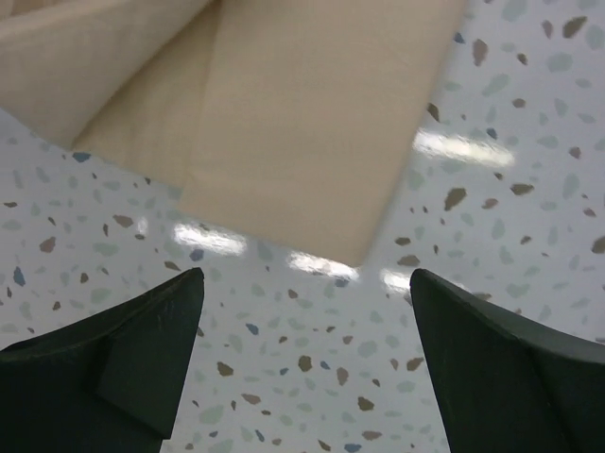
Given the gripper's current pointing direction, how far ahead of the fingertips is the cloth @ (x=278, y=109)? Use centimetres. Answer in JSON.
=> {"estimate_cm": 21.1}
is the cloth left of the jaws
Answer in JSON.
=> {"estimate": true}
